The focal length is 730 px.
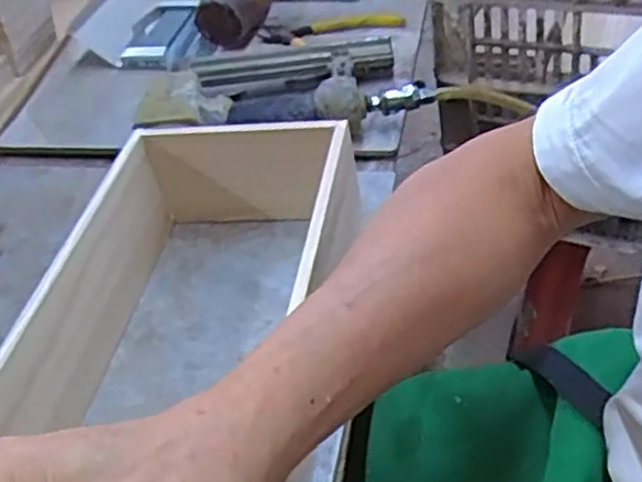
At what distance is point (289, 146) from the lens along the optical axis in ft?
1.791

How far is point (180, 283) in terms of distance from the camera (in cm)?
56.3

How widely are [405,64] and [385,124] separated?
10.6cm

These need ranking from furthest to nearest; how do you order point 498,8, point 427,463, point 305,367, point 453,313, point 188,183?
point 498,8 > point 188,183 > point 427,463 > point 453,313 > point 305,367

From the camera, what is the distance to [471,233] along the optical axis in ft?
1.057

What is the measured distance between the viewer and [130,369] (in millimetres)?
506

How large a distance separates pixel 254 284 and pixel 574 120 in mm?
296

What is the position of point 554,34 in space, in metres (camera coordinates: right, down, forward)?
(0.218, -0.192, 0.662)

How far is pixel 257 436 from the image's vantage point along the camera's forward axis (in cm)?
23.8

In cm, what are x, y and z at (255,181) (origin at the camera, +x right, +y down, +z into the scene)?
(-5.1, -4.7, 57.4)

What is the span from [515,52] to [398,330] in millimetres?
485

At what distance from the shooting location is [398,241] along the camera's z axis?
317 mm

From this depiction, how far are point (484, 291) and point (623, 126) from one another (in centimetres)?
9.4

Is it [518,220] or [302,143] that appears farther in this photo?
[302,143]

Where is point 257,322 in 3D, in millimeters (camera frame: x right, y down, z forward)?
(-44, 58, 524)

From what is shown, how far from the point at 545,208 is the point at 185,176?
319 millimetres

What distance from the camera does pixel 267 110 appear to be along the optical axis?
650 mm

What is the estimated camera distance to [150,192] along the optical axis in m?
0.583

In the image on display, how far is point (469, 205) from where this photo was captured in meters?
0.329

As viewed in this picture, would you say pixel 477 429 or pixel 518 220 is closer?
pixel 518 220

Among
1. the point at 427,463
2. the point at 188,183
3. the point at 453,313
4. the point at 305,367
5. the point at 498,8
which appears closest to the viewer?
the point at 305,367

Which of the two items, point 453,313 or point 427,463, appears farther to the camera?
point 427,463

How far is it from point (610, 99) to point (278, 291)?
0.983ft
